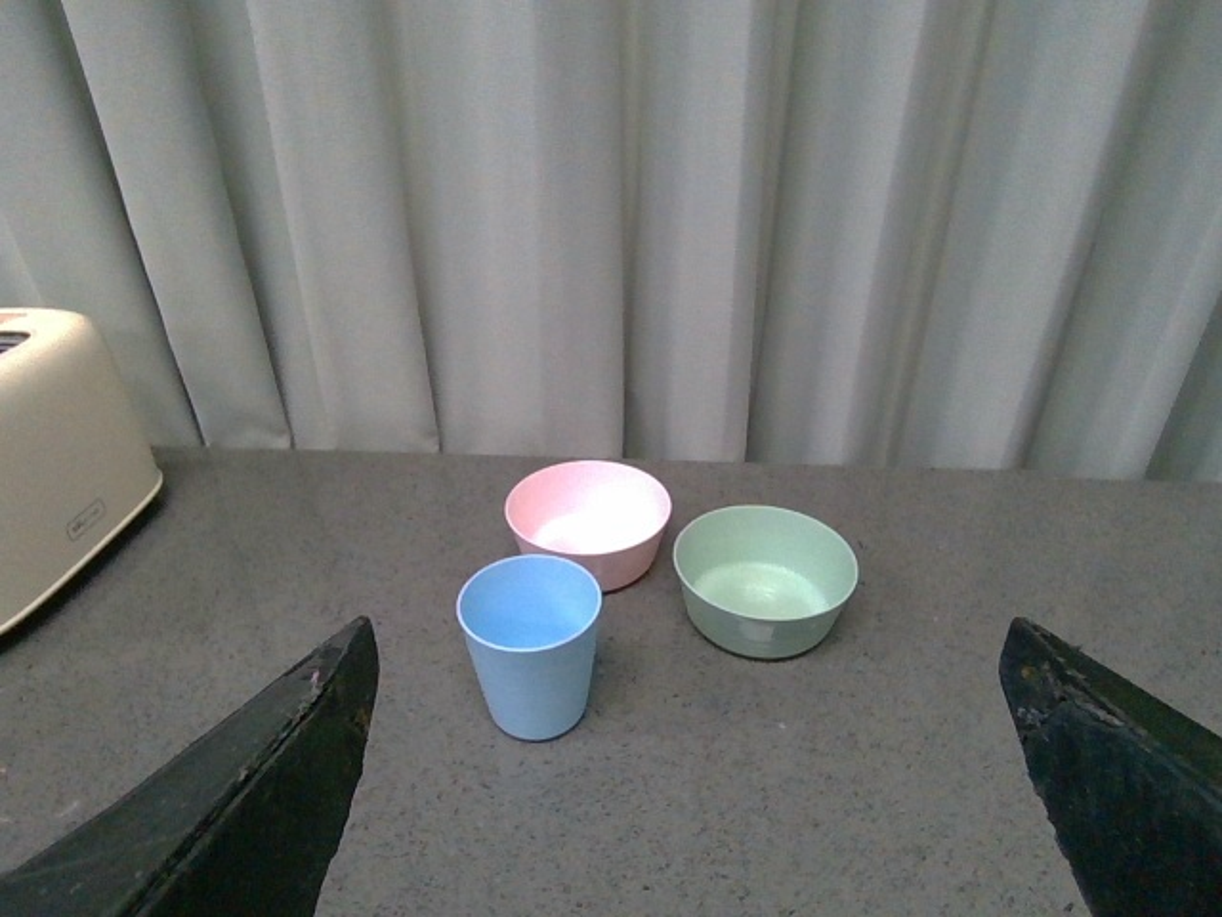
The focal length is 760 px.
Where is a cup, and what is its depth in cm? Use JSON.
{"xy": [527, 610], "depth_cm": 45.1}
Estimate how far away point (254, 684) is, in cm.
46.7
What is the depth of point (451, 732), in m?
0.434
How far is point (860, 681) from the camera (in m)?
0.466
